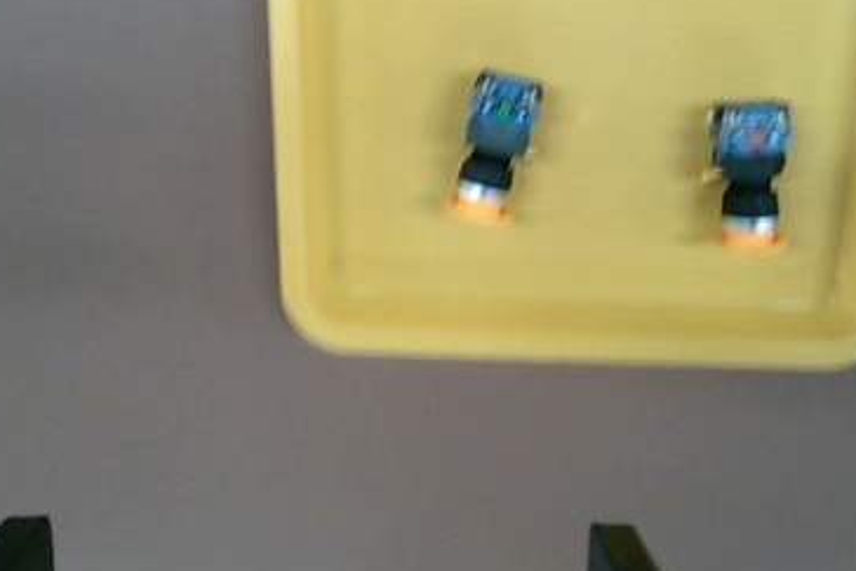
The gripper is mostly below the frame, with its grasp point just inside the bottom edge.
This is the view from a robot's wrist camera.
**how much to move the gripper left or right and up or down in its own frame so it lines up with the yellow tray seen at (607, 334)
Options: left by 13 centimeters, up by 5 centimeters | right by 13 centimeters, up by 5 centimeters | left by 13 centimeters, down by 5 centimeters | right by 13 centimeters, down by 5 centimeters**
right by 13 centimeters, down by 5 centimeters

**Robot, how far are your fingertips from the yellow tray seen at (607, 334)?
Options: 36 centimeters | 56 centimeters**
36 centimeters

